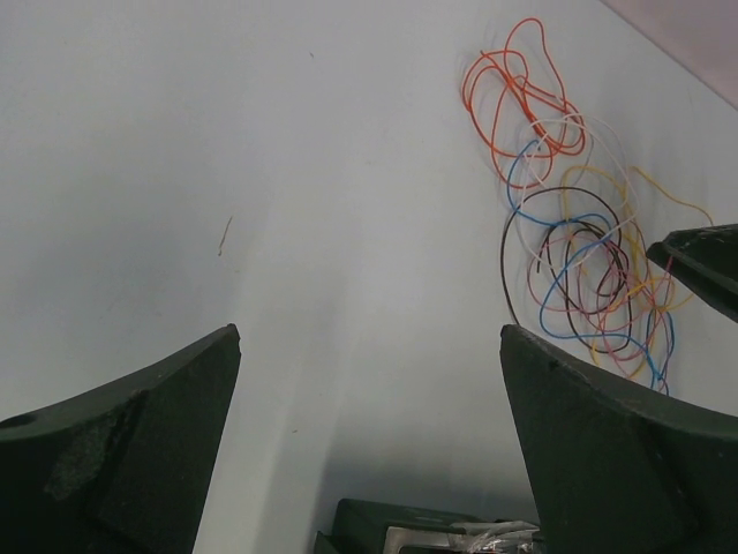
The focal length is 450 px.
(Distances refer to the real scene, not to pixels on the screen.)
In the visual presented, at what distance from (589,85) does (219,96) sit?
356 mm

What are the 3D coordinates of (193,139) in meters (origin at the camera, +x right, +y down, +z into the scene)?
(-0.108, -0.085, 0.268)

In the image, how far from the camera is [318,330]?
28.4cm

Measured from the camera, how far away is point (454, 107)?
36.0cm

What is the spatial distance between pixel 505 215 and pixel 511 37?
0.558 feet

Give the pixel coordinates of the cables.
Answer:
(577, 266)

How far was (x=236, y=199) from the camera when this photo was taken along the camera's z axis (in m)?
0.274

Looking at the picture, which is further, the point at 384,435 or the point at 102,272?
the point at 384,435

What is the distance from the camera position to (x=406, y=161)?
332 millimetres

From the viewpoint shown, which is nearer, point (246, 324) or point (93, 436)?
point (93, 436)

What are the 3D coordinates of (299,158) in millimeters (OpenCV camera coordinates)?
(-49, -80, 296)

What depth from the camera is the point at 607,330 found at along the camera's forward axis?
1.299ft

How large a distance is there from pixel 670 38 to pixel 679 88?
6.5 centimetres

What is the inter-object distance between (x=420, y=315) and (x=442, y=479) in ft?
0.367

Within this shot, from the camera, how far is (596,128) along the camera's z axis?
0.433m

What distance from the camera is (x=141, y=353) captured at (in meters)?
0.240

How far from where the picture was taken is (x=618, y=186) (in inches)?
17.10

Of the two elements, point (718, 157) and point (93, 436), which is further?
point (718, 157)
